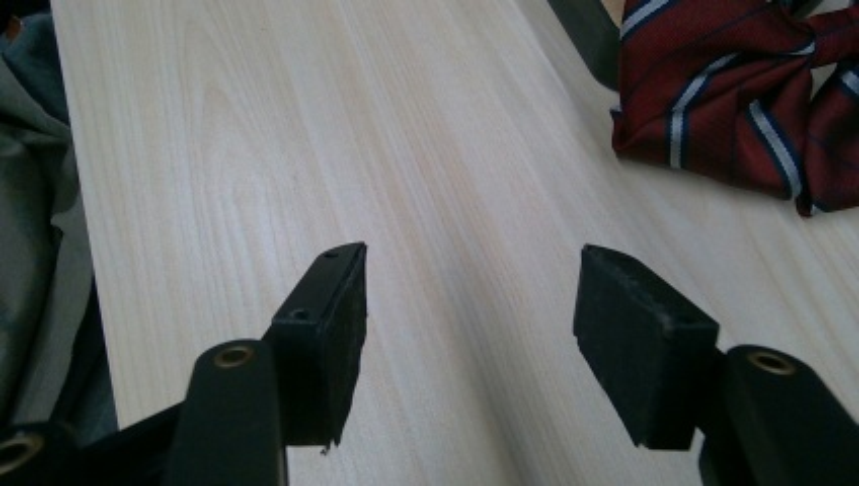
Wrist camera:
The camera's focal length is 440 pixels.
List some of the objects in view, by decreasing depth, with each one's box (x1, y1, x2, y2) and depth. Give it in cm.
- gray cloth: [0, 14, 93, 421], 25.4 cm
- red striped bow tie: [614, 0, 859, 217], 15.3 cm

